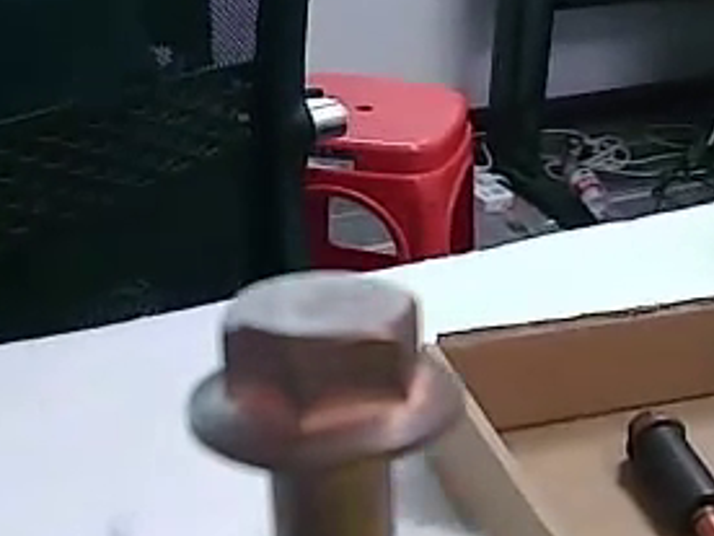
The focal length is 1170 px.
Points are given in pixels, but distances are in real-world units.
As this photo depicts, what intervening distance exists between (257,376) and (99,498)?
30.9cm

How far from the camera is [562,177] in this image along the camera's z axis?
2322 mm

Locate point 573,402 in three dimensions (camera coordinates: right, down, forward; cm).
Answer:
(7.7, 4.8, 41.2)

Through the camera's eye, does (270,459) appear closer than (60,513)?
Yes

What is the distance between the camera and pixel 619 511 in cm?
37.1

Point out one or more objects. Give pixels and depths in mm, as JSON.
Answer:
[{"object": "copper bolt", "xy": [322, 379], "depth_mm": 91}]

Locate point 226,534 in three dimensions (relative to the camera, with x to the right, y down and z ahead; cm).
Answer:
(-4.2, 8.5, 36.8)

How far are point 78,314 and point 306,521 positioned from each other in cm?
76.5

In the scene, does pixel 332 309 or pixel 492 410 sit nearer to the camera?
pixel 332 309

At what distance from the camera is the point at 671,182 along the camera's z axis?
2.308 m

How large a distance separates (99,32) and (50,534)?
1.530 ft

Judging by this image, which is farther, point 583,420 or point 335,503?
point 583,420

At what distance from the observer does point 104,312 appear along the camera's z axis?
33.28 inches

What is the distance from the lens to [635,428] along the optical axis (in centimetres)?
38.9

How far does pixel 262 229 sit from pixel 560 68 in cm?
168.2

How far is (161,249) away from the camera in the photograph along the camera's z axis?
2.794ft

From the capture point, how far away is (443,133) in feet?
5.204

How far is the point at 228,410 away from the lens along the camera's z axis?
0.312 ft
